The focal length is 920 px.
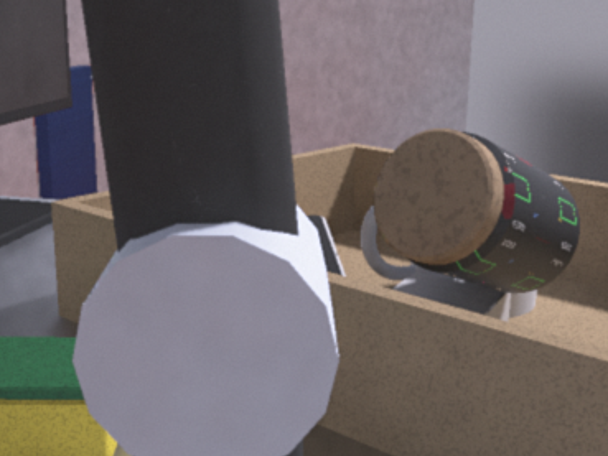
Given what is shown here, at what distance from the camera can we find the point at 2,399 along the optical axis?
392 millimetres

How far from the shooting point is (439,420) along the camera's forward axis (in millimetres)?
400

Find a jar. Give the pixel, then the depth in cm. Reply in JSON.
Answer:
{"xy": [475, 211], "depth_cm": 44.2}

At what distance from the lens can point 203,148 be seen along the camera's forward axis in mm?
214

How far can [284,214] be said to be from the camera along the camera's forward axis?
231 mm

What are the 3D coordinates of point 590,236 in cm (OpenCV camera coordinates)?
(20.0, 0.6, 64.9)

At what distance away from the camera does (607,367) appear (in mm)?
343

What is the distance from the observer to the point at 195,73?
21.0 cm

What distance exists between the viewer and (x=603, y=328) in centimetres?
57.5

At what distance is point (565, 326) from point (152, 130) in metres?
0.422

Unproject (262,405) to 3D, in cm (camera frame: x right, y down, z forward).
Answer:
(-1.0, 4.3, 22.0)

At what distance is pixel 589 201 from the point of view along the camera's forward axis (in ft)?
2.117
